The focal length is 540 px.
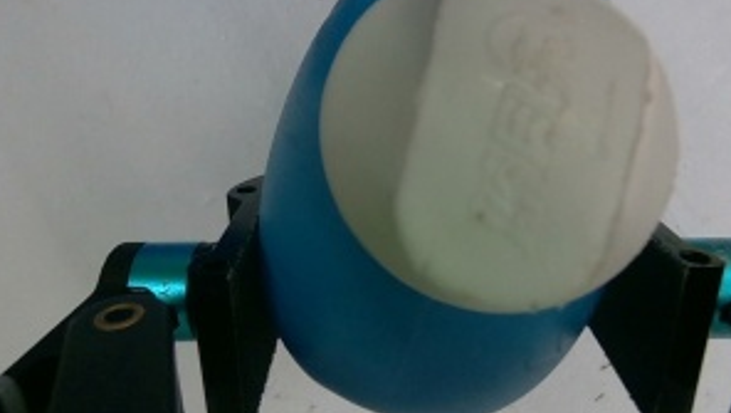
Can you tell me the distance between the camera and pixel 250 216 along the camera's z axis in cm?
8.1

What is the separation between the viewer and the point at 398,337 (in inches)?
2.73

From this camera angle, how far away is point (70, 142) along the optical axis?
238 mm

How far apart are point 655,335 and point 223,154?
196 mm

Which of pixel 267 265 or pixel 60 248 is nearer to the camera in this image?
pixel 267 265

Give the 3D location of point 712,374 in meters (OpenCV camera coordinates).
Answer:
(0.150, 0.072, 0.232)

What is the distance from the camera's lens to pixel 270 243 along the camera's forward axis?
0.246 ft

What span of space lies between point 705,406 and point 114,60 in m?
0.301

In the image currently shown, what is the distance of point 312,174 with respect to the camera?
6.6 cm

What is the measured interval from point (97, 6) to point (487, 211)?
10.04 inches

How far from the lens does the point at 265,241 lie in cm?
7.6

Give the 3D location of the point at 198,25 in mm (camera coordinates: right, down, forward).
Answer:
(-77, -83, 244)

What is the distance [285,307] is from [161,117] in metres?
0.190

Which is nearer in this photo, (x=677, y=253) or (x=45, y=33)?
(x=677, y=253)

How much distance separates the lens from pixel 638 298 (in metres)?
0.080

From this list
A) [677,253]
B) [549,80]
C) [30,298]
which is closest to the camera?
[549,80]

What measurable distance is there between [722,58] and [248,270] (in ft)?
0.866

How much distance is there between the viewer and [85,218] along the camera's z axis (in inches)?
9.26

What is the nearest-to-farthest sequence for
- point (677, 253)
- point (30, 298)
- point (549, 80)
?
point (549, 80) < point (677, 253) < point (30, 298)

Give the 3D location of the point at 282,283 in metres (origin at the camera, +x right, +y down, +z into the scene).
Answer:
(-0.011, 0.010, 0.074)

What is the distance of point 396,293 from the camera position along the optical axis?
0.213 feet

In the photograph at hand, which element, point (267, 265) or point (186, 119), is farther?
point (186, 119)
